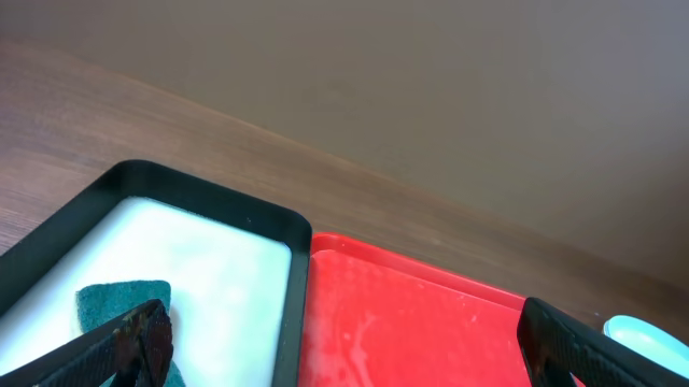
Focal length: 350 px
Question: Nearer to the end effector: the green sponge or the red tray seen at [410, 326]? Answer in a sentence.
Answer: Between the red tray and the green sponge, my fingertips are closest to the green sponge.

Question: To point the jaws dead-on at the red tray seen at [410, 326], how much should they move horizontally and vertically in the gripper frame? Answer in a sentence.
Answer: To line the gripper up with the red tray seen at [410, 326] in its own frame, it should move 66 mm to the right and 202 mm down.

